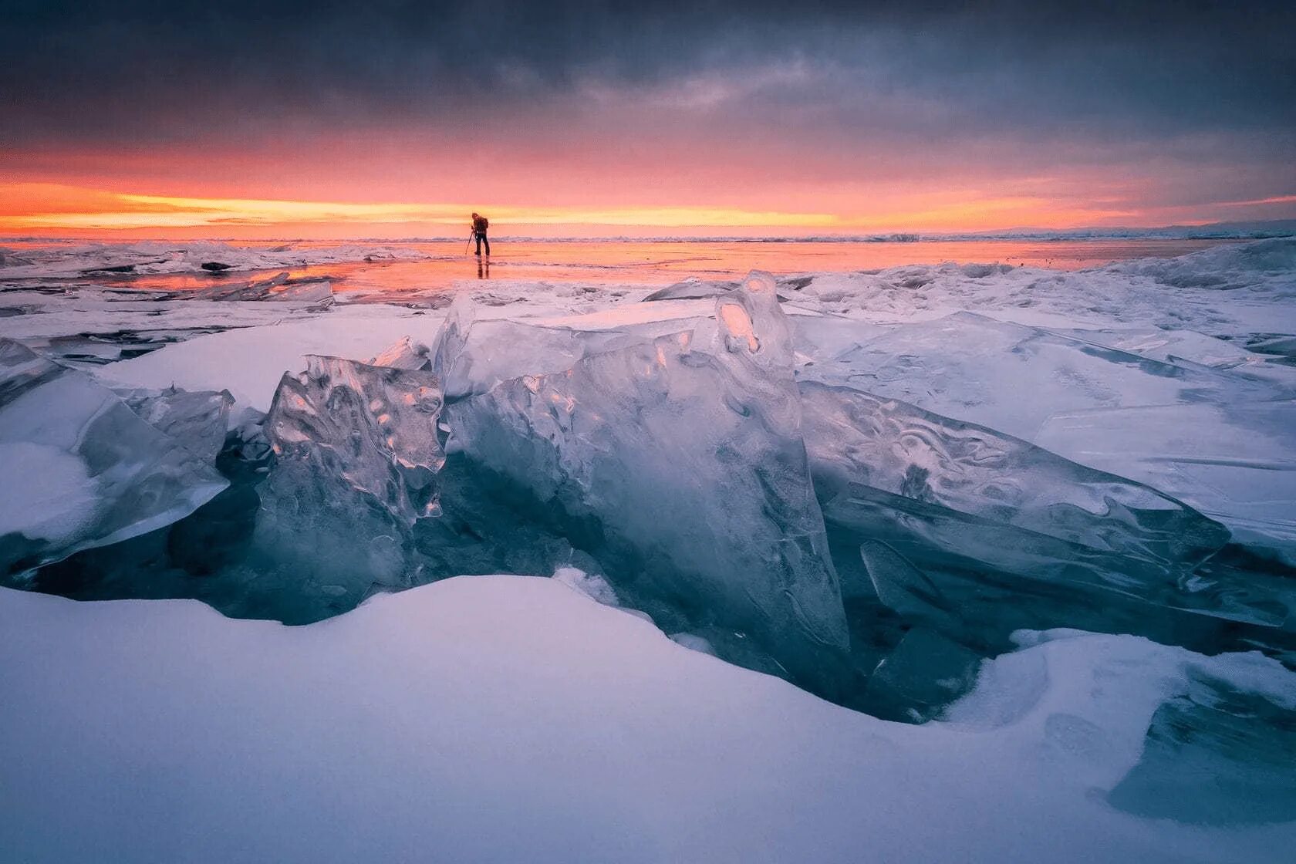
From the image, the width of the transparent ice shard at <680, 477> is estimated at 70 cm.
